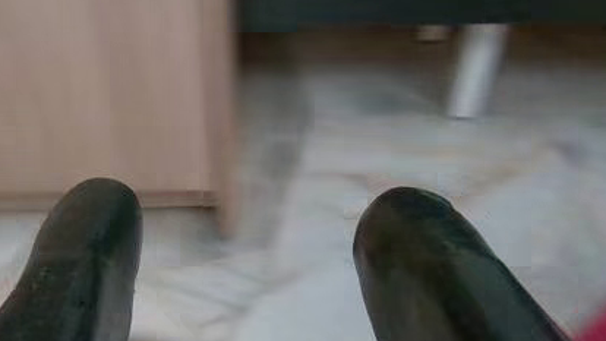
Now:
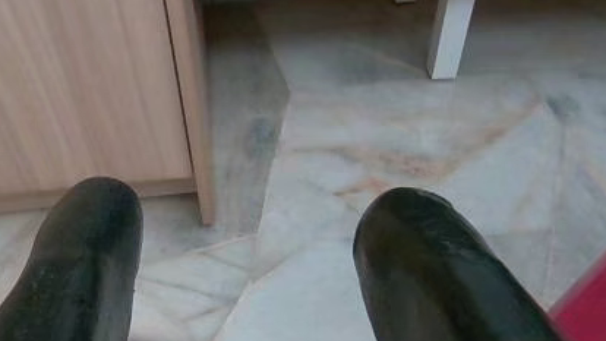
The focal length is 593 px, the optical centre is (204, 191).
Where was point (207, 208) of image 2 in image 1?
[226, 222]
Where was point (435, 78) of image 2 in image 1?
[455, 116]
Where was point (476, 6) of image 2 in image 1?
[499, 51]
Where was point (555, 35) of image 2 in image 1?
[572, 84]
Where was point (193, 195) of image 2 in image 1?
[214, 208]
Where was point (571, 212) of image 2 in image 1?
[576, 253]
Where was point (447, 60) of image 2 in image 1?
[467, 100]
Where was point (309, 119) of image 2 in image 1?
[330, 145]
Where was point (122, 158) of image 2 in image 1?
[152, 167]
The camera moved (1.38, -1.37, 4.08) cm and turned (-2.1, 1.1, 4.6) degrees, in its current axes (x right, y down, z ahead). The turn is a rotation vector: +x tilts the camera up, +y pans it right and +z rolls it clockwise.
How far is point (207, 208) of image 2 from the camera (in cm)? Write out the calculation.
Same point in image 1: (226, 222)
Lens distortion: small
Corrected for the turn = (226, 222) rotated by (2.1, -1.1, -4.6) degrees = (216, 199)
Shift in x = 216 − 207 = 9 px, too small to triangulate
Depth by eye ≈ 75.5 cm
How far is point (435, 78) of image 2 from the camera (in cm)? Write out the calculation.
Same point in image 1: (455, 116)
Lens distortion: small
Corrected for the turn = (455, 116) rotated by (2.1, -1.1, -4.6) degrees = (435, 75)
Shift in y = 75 − 78 = -3 px, too small to triangulate
Depth by eye ≈ 94.5 cm
